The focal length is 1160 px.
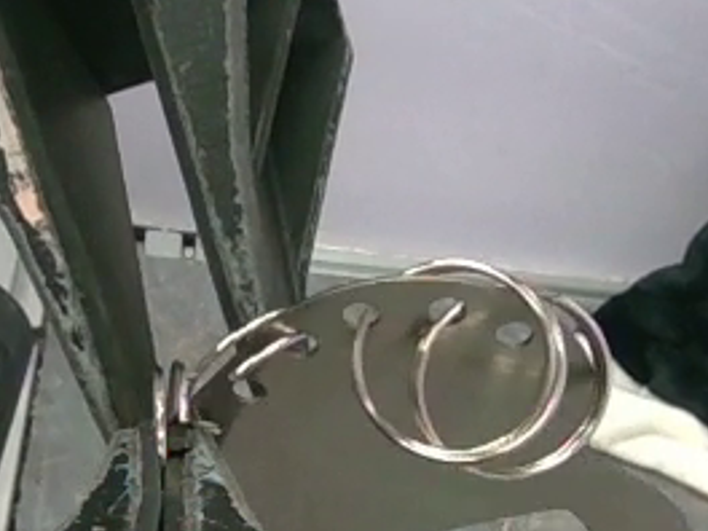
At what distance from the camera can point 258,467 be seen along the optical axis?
14.1 cm

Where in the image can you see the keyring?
[481,454]

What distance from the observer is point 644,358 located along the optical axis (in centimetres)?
62.4

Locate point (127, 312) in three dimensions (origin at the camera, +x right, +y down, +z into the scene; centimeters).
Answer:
(-3.4, 0.7, 17.0)

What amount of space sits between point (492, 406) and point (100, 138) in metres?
0.086

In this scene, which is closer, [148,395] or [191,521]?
[191,521]

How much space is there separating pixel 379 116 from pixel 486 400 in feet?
1.852

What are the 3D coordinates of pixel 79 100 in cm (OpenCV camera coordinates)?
(-4.4, -2.7, 18.3)

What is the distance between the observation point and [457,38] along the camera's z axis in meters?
0.667

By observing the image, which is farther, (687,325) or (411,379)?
(687,325)

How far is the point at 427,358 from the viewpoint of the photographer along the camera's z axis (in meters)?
0.137

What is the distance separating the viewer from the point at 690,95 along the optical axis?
70.4cm

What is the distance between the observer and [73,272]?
0.507 ft

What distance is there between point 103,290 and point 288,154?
0.043 meters

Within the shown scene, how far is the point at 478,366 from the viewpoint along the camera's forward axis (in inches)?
5.38

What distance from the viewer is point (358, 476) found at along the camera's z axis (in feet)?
0.464

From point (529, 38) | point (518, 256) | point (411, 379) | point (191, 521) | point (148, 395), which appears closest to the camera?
point (191, 521)

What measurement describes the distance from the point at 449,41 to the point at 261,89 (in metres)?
0.515
